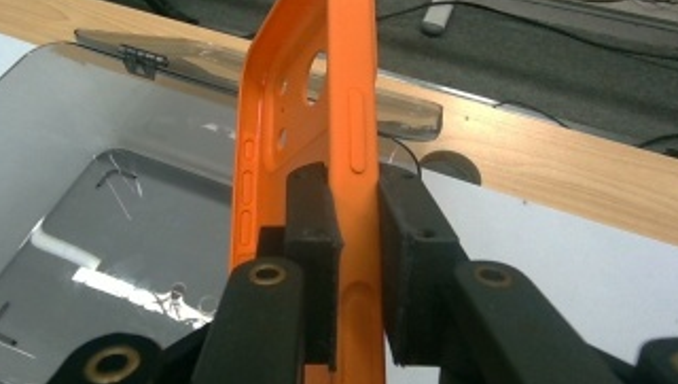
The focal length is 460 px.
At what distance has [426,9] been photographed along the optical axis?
1522 mm

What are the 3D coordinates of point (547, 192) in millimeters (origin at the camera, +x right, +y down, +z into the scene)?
(159, 0, 364)

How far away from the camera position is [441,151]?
1.236 feet

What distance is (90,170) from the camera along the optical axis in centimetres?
32.2

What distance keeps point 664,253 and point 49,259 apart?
39.9cm

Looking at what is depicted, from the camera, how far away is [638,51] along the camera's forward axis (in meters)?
1.472

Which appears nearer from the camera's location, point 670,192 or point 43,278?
point 43,278

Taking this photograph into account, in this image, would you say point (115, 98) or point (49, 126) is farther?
point (115, 98)

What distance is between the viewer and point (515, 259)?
0.306 m

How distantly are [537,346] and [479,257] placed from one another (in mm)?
262

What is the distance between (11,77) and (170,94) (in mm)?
132

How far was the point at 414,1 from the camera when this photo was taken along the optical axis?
1.549m

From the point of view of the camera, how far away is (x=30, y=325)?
0.260m

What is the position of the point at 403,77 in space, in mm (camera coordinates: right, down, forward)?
(186, -335, 1354)

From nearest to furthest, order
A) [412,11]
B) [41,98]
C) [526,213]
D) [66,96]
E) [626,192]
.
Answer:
[41,98] < [66,96] < [526,213] < [626,192] < [412,11]

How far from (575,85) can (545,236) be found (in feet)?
4.067

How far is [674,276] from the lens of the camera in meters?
0.309

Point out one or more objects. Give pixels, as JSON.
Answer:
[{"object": "clear plastic box", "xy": [18, 245]}, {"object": "orange phone case", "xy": [314, 83]}]
